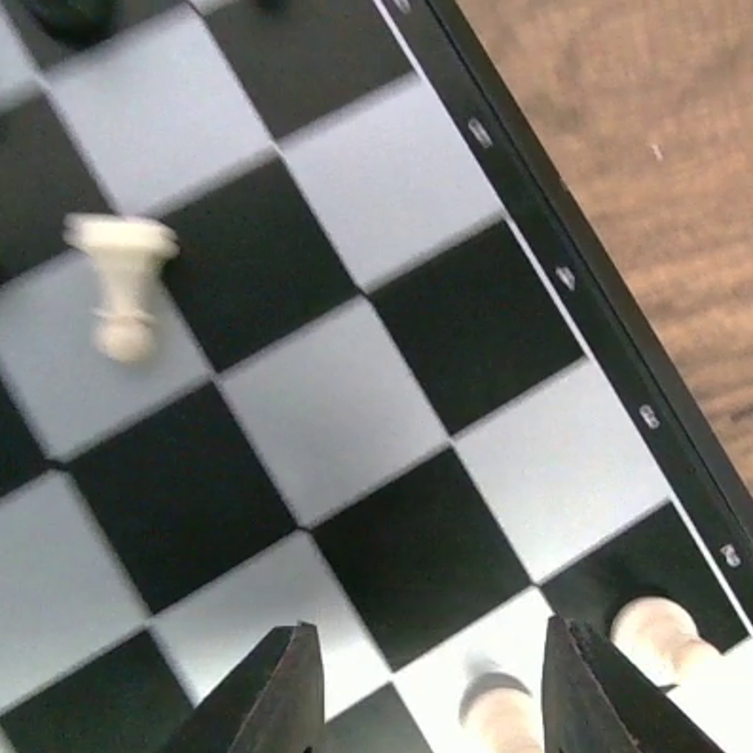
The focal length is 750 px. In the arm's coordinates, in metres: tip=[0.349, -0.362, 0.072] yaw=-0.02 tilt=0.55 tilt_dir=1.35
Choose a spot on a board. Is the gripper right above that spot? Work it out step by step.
Board: at (408, 429)
Where the gripper would land: (407, 608)
Offset right in the image ≈ 0.000 m
Offset up in the image ≈ 0.033 m
Image right, in the arm's axes = (cos(yaw), sin(yaw)) = (cos(-0.02), sin(-0.02)) = (1.000, -0.020)
Image up, in the arm's axes = (-sin(yaw), cos(yaw)) = (0.020, 1.000)
Move = offset right * image right + offset up * image up = 0.000 * (1.000, -0.020) + 0.033 * (0.020, 1.000) = (0.001, 0.033) m
Goal = tip + move = (0.349, -0.362) + (0.001, 0.033) = (0.350, -0.329) m
Length of the move = sqrt(0.001^2 + 0.033^2) = 0.033 m
Lined up (within 0.02 m)? 0.033 >= 0.02, so no
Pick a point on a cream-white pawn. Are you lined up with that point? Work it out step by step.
Cream-white pawn: at (129, 249)
Where the gripper would land: (407, 608)
Offset right in the image ≈ -0.047 m
Offset up in the image ≈ 0.063 m
Image right, in the arm's axes = (cos(yaw), sin(yaw)) = (cos(-0.02), sin(-0.02)) = (1.000, -0.020)
Image up, in the arm's axes = (-sin(yaw), cos(yaw)) = (0.020, 1.000)
Move = offset right * image right + offset up * image up = -0.047 * (1.000, -0.020) + 0.063 * (0.020, 1.000) = (-0.046, 0.064) m
Goal = tip + move = (0.349, -0.362) + (-0.046, 0.064) = (0.303, -0.298) m
Length of the move = sqrt((-0.046)^2 + 0.064^2) = 0.079 m
Lined up (within 0.02 m)? 0.079 >= 0.02, so no
